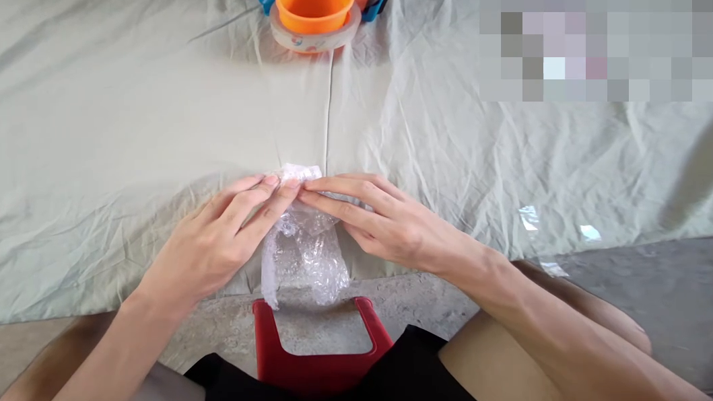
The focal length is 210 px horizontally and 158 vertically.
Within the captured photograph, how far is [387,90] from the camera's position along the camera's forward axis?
0.277m

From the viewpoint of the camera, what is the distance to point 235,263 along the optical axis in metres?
0.138

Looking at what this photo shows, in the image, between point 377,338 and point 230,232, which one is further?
point 377,338

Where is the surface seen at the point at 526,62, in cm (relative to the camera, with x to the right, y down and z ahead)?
(19.3, -22.5, 33.5)

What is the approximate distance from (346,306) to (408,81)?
32.00 inches

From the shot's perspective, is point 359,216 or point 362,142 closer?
point 359,216

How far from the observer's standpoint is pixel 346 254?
0.835 feet

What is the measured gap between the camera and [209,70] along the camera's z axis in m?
0.200

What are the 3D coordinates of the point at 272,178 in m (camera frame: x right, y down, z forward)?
(-0.072, -0.025, 0.178)

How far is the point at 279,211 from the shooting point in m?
0.161

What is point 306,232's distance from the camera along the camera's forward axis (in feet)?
0.631

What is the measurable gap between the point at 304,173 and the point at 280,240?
0.334 ft

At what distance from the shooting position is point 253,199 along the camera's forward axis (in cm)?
14.4

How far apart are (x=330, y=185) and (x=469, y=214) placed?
194 mm

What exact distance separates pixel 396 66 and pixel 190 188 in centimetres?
31.6

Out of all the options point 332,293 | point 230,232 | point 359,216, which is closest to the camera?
point 230,232

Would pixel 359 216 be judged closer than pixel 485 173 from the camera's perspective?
Yes

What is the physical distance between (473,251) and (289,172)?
0.179m

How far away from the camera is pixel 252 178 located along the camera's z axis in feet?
0.569

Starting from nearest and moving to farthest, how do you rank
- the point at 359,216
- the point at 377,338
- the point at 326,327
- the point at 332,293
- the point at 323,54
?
the point at 359,216 → the point at 332,293 → the point at 323,54 → the point at 377,338 → the point at 326,327

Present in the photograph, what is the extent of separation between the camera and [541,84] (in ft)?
1.148

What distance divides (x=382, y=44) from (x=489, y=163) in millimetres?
234

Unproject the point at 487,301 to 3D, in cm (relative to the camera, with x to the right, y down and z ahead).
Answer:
(9.9, 11.0, 23.8)
